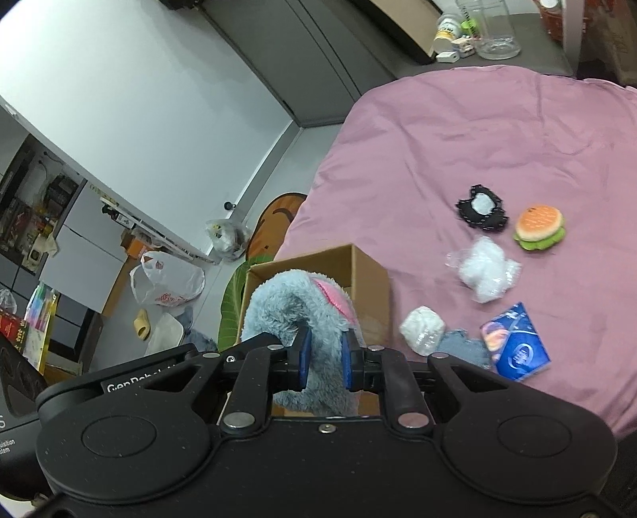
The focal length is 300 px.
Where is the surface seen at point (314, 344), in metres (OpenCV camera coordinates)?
(-0.006, 0.039, 0.138)

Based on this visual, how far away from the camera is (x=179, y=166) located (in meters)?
1.17

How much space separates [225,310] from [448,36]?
1275 mm

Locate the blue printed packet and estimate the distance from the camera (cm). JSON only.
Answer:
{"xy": [518, 349], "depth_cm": 22.7}

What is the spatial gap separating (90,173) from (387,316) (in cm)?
121.7

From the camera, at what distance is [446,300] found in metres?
0.31

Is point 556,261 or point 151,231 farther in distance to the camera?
point 151,231

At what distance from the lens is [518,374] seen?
0.711ft

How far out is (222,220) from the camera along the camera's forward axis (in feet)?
4.15

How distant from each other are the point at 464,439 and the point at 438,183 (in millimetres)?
394

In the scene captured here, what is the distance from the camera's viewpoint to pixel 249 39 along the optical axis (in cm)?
111.7

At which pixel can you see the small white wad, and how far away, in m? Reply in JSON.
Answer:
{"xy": [423, 329], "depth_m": 0.288}

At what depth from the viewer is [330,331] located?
0.452 feet

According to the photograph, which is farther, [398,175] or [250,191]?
[250,191]

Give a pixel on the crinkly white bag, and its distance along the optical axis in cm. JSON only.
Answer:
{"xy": [486, 273], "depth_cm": 27.6}

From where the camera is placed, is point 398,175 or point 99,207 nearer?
point 398,175

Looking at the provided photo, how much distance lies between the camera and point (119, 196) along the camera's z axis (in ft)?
3.30

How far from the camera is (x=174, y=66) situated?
99.8 cm

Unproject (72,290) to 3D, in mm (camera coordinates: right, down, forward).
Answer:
(-2012, 220, 1695)

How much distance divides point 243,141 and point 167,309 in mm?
997
